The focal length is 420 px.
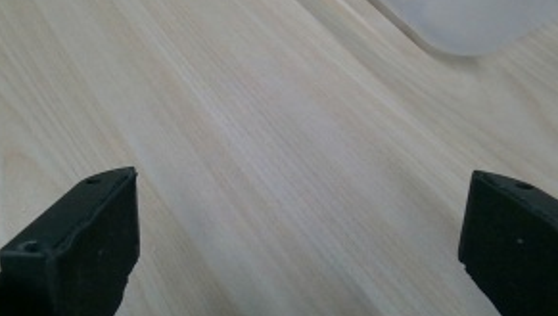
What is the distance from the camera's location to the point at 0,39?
0.18 metres

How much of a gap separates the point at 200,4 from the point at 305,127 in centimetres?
8.3

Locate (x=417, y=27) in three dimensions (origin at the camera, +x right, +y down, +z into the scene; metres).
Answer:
(0.060, -0.057, 0.186)

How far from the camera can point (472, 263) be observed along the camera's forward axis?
0.312ft

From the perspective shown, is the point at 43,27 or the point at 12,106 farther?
the point at 43,27

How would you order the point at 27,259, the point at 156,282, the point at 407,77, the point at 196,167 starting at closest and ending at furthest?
the point at 27,259 < the point at 156,282 < the point at 196,167 < the point at 407,77

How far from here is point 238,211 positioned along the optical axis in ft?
0.47

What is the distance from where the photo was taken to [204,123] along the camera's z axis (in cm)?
16.0

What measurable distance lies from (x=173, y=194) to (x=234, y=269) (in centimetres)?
3.4

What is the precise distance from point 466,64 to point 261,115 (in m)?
0.10

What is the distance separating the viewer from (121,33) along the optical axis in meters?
0.18

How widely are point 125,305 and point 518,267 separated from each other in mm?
104

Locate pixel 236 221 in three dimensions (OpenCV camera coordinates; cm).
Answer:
(-1.4, 2.1, 14.1)

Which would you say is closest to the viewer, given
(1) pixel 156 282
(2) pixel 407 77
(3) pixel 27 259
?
(3) pixel 27 259

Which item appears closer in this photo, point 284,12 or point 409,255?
point 409,255

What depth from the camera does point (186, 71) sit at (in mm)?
173

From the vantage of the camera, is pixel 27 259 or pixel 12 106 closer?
pixel 27 259

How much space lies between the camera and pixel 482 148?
0.540 feet

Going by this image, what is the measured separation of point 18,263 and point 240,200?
8.9 cm

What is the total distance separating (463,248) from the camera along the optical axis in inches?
3.89

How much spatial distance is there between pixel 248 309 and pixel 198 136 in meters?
0.07

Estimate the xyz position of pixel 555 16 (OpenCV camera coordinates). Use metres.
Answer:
(0.128, -0.066, 0.199)

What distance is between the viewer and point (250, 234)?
0.14m
